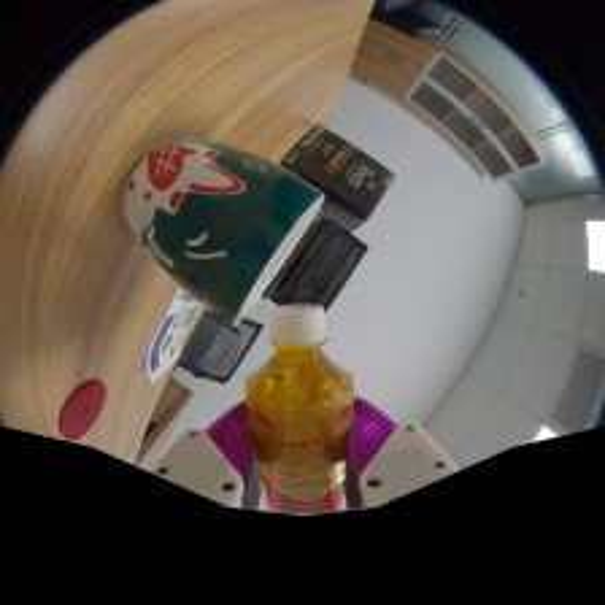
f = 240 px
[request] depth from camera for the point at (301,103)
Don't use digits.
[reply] Nineteen centimetres.
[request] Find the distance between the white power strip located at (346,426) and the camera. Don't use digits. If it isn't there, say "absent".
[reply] absent
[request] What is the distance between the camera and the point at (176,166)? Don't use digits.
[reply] Eight centimetres.
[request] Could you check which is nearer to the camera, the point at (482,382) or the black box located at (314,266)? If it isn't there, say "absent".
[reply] The black box located at (314,266).
